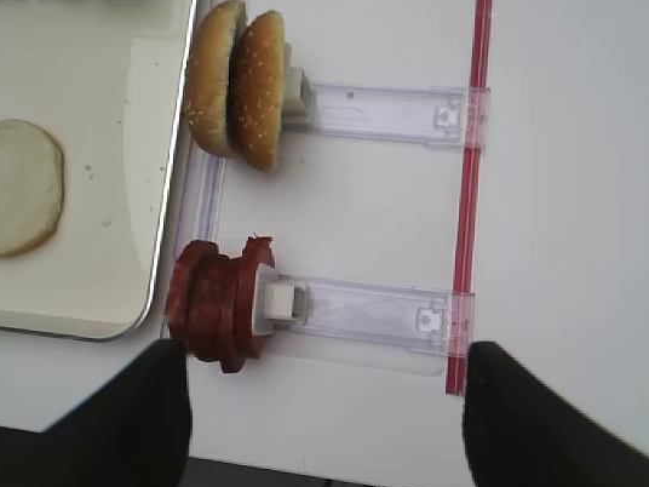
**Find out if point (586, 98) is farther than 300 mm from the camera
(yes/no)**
Yes

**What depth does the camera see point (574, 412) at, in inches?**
3.5 in or so.

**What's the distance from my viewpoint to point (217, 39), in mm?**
Point (217, 39) sits about 298 mm away.

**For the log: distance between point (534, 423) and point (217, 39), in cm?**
About 26.2 cm apart.

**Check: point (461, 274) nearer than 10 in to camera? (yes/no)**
No

